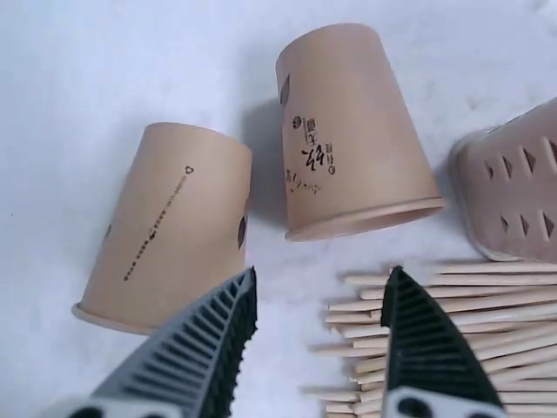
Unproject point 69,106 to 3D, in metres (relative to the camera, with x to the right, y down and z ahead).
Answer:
(-0.110, -0.053, 0.217)

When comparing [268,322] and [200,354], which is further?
[268,322]

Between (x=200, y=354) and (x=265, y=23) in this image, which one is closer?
(x=200, y=354)

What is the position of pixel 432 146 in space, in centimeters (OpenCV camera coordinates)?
(8.7, -3.1, 21.2)

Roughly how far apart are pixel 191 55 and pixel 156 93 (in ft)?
0.093

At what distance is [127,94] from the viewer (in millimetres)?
216

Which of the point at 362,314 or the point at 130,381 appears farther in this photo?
the point at 362,314

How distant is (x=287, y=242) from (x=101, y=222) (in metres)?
0.102

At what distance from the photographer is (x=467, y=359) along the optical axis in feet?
0.288

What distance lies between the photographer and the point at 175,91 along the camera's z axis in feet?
0.707

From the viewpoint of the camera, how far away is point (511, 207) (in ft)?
0.543

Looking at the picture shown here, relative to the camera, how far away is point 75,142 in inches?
8.52

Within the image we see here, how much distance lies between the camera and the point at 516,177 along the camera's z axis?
157 millimetres

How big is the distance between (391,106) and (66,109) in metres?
0.170

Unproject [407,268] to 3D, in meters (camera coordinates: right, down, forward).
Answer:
(0.073, 0.034, 0.210)

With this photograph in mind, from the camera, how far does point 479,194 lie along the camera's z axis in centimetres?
18.7

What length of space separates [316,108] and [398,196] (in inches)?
1.90

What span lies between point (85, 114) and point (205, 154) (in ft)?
0.312

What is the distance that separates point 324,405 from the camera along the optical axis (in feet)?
0.702

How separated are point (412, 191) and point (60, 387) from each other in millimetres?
210

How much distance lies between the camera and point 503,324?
199mm
